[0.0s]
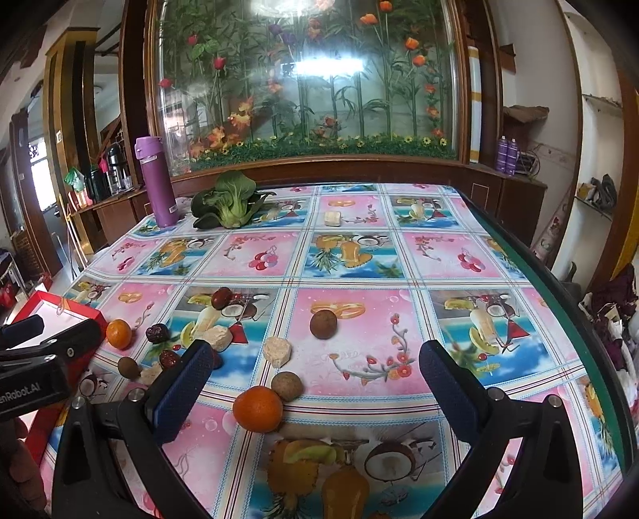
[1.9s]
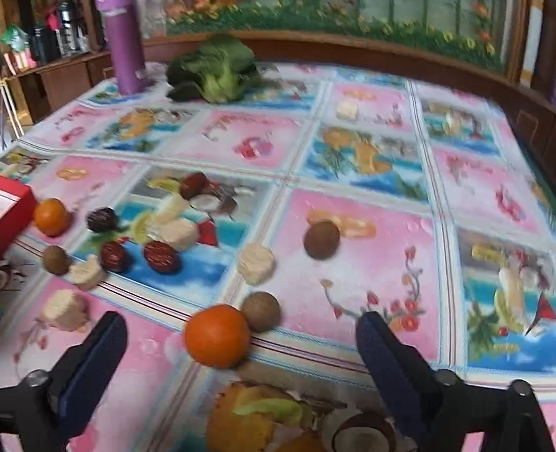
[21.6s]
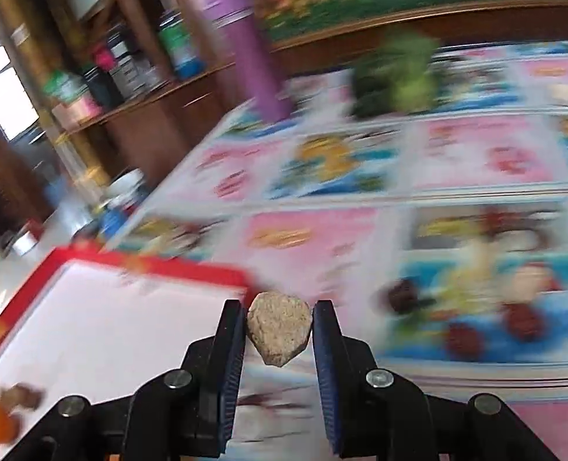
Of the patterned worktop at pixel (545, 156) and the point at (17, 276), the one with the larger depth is the point at (17, 276).
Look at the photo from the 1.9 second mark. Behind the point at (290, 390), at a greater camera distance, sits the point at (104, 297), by 1.3 inches.
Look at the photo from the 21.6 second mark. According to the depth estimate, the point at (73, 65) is 66.8 inches from the camera.
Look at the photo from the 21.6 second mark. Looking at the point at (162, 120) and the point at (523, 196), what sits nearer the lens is the point at (523, 196).
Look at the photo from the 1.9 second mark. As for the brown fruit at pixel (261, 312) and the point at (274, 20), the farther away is the point at (274, 20).
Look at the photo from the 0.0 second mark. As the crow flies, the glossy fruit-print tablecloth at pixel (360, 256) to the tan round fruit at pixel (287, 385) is 8.3 inches.
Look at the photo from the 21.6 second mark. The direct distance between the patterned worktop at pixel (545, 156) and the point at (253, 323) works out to 11.2 inches.
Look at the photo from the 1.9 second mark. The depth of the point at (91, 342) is 2.9 inches.
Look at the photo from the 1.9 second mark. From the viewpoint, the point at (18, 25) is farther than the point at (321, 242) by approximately 35.4 inches.
